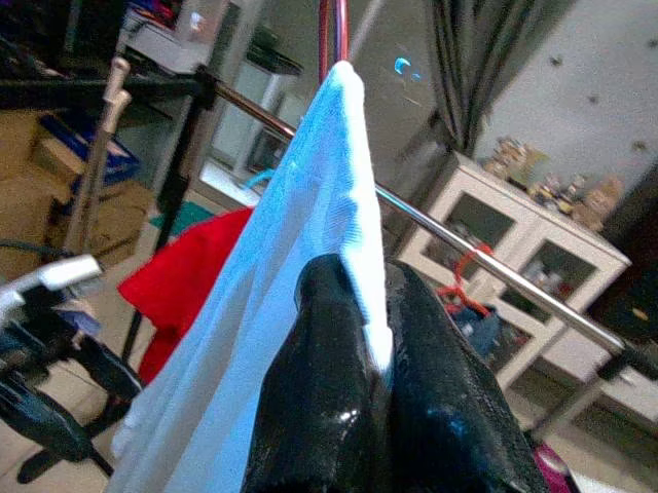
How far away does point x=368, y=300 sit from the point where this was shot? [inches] approx. 2.7 inches
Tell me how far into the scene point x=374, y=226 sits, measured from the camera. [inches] approx. 3.2 inches
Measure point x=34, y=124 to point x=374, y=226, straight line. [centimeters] approx. 119.2 centimeters
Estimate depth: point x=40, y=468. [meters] approx. 0.904 meters
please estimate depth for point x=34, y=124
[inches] approx. 39.4 inches
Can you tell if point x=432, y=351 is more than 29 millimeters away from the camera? yes
